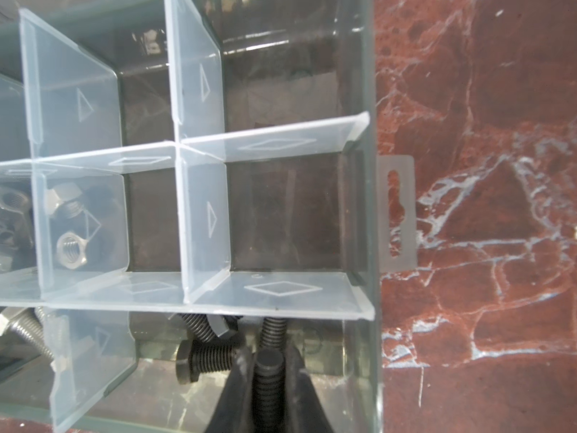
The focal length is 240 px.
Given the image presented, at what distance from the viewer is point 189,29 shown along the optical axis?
0.10 meters

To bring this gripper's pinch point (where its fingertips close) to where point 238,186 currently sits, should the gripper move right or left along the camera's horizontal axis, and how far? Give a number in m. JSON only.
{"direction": "left", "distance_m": 0.021}

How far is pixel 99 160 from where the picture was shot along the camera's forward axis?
110 millimetres

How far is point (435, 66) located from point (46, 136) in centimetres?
19.7

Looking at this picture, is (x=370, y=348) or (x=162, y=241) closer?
(x=370, y=348)

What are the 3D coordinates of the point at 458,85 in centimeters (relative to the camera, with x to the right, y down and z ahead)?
(8.7, -6.3, 13.6)

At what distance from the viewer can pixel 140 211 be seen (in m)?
0.15

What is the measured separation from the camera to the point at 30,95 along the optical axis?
0.326 feet

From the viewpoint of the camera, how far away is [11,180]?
143 mm

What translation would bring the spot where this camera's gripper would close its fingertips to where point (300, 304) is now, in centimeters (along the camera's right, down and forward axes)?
(1.5, -1.9, 0.3)

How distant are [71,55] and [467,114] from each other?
0.688 ft

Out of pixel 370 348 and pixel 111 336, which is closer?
pixel 370 348

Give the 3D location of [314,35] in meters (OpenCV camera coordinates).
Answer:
(0.014, -0.093, 0.137)

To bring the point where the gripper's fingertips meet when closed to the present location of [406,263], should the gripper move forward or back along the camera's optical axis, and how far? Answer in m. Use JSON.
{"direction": "forward", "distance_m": 0.047}

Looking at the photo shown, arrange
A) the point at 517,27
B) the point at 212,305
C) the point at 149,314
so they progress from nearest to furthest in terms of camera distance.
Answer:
the point at 212,305 < the point at 517,27 < the point at 149,314

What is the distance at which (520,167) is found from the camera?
0.14 m

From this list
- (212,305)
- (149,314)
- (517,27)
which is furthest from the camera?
(149,314)

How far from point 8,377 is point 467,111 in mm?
313

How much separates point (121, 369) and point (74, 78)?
0.534ft

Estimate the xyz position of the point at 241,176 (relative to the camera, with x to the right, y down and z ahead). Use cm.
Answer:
(-2.9, -2.3, 14.7)

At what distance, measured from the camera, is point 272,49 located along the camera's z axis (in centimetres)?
14.2

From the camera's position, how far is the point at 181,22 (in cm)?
9.7

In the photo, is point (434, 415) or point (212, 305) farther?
point (434, 415)

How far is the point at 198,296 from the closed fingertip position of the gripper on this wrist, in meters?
0.04

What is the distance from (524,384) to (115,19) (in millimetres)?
271

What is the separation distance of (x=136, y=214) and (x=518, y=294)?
0.23 m

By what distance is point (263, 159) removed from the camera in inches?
5.68
